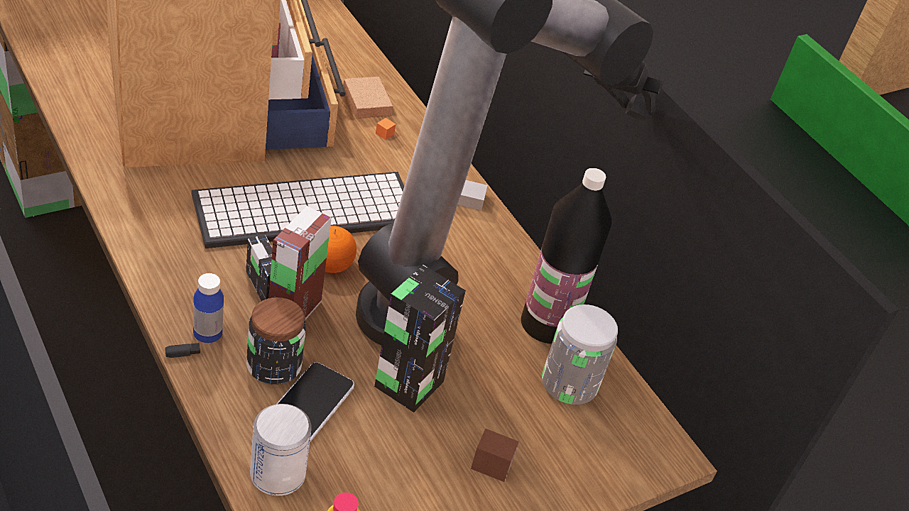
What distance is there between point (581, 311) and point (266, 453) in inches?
19.85

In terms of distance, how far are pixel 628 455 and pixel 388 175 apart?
65.6cm

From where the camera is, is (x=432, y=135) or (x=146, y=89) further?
(x=146, y=89)

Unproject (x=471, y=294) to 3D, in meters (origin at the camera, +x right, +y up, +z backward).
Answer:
(0.028, -0.063, -1.875)

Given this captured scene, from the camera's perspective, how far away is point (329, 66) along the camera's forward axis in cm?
225.9

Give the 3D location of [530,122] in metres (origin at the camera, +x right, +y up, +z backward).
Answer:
(0.148, 0.257, -2.256)

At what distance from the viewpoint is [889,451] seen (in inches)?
110.57

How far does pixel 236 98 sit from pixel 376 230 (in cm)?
31.6

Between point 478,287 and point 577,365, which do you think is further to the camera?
point 478,287

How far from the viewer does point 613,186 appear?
2.071 m

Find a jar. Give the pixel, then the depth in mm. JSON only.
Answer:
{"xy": [579, 354], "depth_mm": 1662}

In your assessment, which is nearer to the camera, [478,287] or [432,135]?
[432,135]

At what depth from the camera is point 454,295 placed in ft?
5.205

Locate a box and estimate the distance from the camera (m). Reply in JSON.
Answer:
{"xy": [368, 97], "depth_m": 2.169}

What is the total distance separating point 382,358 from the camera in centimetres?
165.9

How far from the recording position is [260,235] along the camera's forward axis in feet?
6.150

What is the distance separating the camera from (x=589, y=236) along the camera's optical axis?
1.668 meters

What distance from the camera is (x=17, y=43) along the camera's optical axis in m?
2.151

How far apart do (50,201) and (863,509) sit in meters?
2.080
